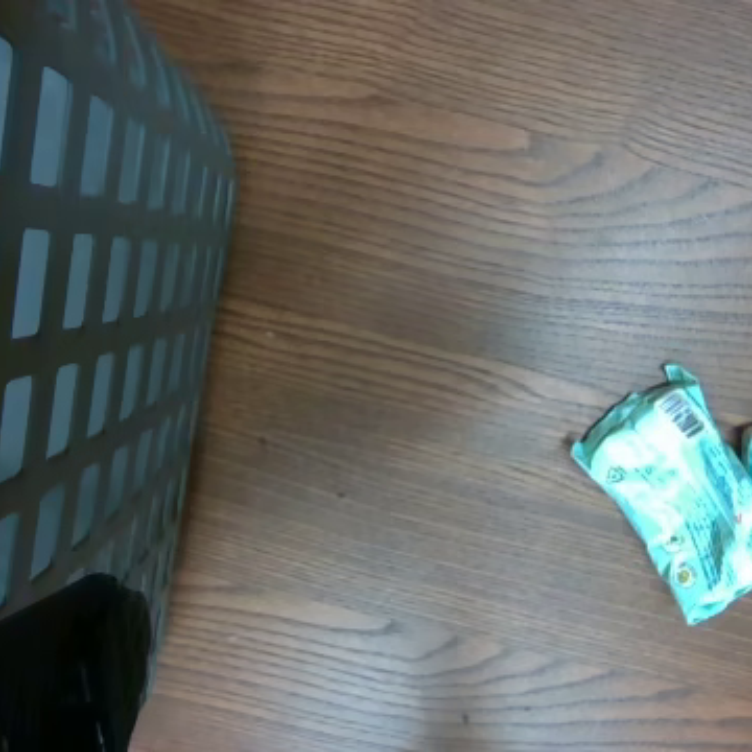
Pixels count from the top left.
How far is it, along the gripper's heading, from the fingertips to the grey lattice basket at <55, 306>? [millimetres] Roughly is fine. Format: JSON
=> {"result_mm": 91}
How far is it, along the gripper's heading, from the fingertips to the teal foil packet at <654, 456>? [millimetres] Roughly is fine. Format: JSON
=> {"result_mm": 233}
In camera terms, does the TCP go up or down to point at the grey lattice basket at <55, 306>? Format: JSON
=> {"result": "up"}
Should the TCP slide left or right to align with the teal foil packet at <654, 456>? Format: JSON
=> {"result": "right"}
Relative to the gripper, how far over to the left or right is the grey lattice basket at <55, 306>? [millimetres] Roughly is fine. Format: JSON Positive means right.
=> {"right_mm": -102}
